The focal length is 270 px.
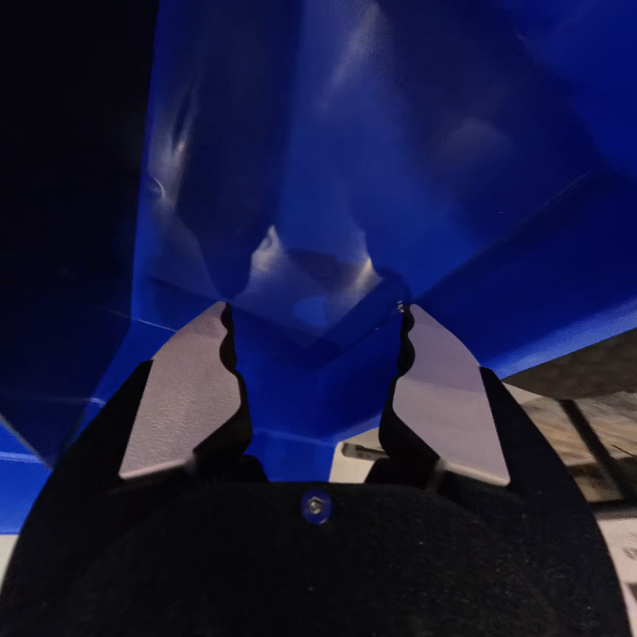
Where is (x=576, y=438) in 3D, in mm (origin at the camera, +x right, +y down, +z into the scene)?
(2248, 1049, 2332)

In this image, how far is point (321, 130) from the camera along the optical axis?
84 mm

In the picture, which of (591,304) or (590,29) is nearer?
(590,29)

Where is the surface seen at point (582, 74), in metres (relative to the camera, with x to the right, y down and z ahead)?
(0.068, -0.063, 0.069)

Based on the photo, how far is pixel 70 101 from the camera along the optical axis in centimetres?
5.2

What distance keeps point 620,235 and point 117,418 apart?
0.153 m

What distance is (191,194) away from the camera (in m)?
0.100

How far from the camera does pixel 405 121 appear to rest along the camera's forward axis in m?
0.082

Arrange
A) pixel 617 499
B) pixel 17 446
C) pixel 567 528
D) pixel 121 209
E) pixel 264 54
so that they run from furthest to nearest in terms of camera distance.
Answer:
pixel 617 499 → pixel 17 446 → pixel 121 209 → pixel 264 54 → pixel 567 528

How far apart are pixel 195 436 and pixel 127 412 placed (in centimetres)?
2.1

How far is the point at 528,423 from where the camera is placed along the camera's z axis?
0.070 m

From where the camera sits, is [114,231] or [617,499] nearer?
[114,231]

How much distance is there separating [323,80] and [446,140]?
4.2cm

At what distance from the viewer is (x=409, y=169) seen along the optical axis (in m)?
0.093

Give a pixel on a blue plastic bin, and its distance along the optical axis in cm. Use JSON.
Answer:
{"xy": [344, 138], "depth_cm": 8.6}

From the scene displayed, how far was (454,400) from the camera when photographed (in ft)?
0.249

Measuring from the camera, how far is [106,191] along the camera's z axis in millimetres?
78

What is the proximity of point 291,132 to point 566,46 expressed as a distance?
7.3 cm
